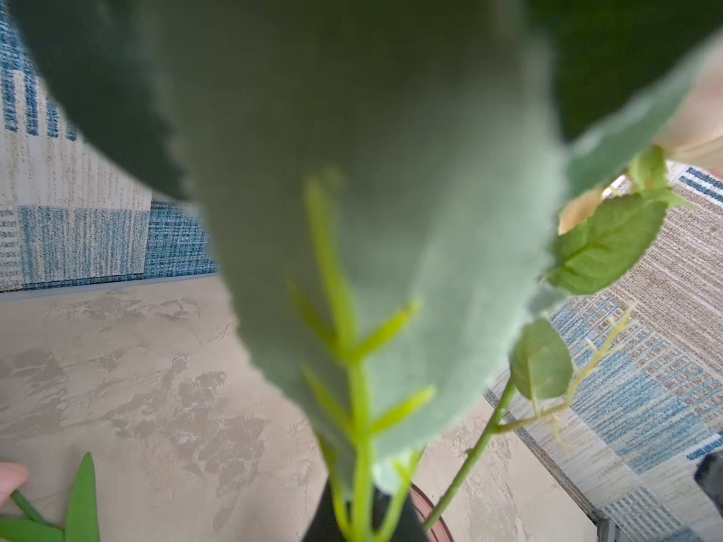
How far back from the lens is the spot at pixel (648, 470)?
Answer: 20.5 inches
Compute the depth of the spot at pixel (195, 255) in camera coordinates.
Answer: 21.2 inches
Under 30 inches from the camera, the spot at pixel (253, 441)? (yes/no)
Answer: yes
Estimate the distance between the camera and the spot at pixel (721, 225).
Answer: 16.6 inches
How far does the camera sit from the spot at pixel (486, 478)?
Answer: 20.1 inches
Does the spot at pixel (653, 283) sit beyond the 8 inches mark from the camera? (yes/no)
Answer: yes
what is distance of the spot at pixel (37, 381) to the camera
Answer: 13.4 inches
